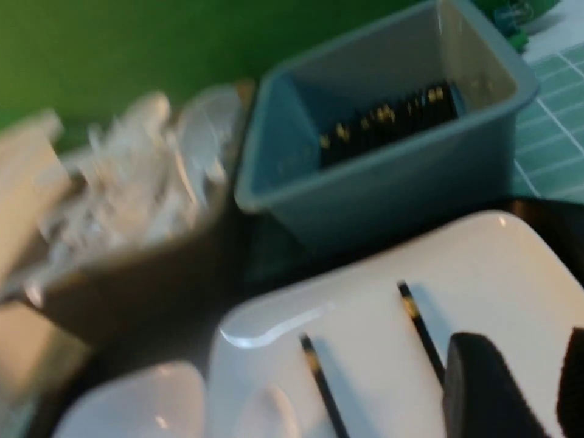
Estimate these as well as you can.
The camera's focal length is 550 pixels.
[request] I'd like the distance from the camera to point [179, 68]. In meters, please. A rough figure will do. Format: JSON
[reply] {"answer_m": 0.68}
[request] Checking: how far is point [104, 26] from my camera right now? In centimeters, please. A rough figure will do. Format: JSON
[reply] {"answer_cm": 66}
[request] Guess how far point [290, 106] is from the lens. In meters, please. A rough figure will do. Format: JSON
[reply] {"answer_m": 0.62}
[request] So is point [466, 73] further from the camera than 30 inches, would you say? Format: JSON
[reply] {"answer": false}
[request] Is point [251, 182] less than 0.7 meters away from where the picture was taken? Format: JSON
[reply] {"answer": true}
